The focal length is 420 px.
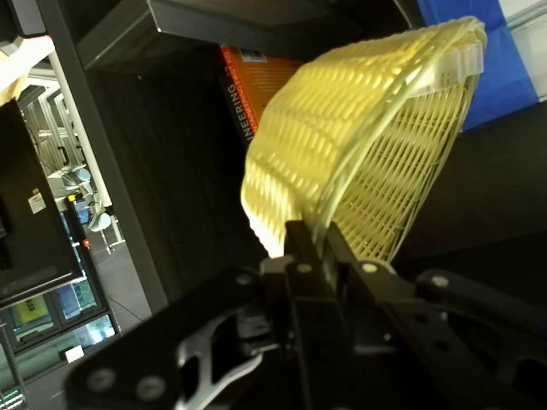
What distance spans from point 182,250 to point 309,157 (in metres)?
0.27

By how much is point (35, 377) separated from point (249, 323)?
5.54 m

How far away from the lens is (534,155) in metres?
0.51

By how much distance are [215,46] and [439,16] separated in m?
0.24

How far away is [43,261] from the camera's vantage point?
6.137ft

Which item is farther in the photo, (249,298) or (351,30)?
(351,30)

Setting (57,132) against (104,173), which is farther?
(57,132)

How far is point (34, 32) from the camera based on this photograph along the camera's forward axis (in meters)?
0.87

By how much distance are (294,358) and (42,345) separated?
5498 mm

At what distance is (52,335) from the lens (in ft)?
15.22

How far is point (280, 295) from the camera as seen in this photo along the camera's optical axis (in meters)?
0.12

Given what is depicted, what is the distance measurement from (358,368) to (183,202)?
378 mm

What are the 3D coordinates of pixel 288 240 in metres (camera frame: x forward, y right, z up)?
(0.158, 0.005, -0.013)

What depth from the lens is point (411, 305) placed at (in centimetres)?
10.5

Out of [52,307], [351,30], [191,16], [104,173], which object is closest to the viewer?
[191,16]

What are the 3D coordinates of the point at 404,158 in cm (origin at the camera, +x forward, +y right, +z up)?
(24.6, 7.5, 2.7)

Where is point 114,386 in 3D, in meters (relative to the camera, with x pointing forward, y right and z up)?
(0.079, -0.031, -0.035)

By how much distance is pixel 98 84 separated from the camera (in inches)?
15.64

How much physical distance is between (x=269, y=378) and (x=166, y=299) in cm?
32.1

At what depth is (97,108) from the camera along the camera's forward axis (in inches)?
15.28

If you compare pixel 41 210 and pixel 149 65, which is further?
pixel 41 210

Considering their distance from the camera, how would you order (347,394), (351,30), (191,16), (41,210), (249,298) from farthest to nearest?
(41,210)
(351,30)
(191,16)
(249,298)
(347,394)

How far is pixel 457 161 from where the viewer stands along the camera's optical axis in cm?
56.0
